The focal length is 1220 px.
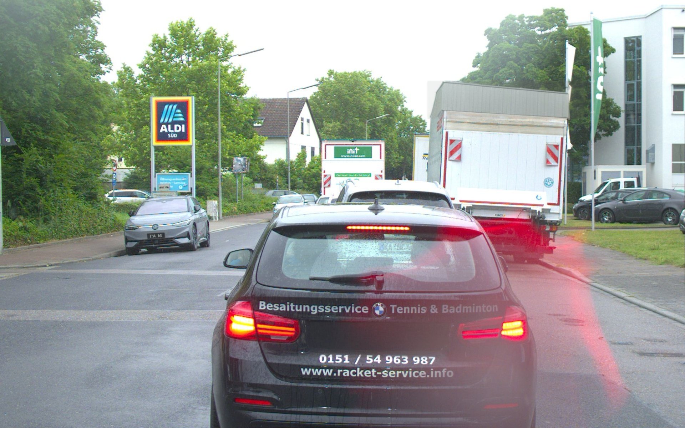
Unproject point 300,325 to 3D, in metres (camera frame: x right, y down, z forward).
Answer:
(-0.19, 0.56, 5.97)

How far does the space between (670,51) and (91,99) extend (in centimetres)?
4791

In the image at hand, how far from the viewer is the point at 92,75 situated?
126 ft

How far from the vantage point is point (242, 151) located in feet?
242

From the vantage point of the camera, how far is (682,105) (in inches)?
3010

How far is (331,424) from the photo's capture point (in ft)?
19.3

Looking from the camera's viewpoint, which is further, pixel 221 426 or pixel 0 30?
pixel 0 30

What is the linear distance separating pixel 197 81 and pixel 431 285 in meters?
66.4

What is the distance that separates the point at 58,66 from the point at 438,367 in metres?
30.9

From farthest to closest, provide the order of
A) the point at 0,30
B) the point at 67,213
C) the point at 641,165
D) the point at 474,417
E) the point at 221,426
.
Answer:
the point at 641,165, the point at 67,213, the point at 0,30, the point at 221,426, the point at 474,417

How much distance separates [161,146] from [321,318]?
65696mm

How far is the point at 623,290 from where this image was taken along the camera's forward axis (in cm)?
1998

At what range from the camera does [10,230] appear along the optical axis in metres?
29.4

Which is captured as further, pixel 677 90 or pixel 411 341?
pixel 677 90

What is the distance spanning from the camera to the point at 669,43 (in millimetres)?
77594

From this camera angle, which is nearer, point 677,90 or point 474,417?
point 474,417

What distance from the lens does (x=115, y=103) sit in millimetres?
39048

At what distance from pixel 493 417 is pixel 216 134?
227 ft

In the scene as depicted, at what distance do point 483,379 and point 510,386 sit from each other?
0.45ft

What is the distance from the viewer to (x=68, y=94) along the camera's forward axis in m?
37.1

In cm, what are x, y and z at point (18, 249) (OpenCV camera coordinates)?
(-798, 97, 3037)

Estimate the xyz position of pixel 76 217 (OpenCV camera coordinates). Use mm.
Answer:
(-7814, 218, 36191)

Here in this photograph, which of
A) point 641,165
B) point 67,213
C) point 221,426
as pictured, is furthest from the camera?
point 641,165
